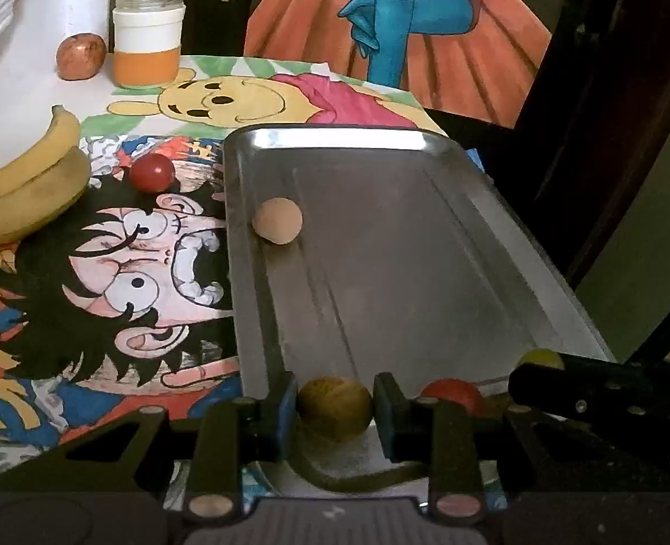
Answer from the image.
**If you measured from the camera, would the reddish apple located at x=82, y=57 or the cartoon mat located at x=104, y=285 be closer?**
the cartoon mat

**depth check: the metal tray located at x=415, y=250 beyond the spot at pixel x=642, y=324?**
no

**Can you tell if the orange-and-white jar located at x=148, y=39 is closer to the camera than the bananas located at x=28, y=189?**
no

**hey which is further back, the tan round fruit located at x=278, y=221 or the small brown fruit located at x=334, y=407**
the tan round fruit

